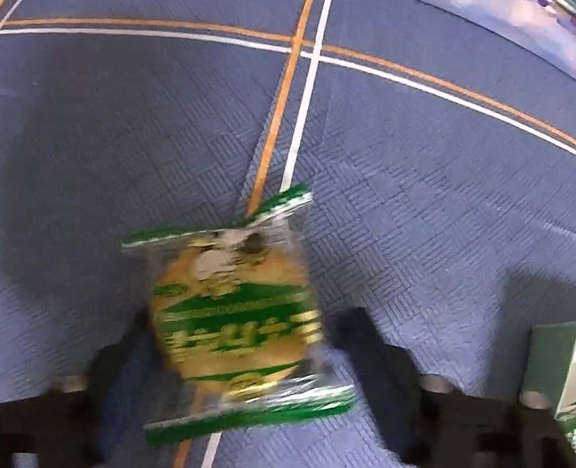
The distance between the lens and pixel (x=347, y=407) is 10.5 cm.
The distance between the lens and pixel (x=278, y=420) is 10.2 cm.
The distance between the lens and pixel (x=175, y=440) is 9.7 cm.
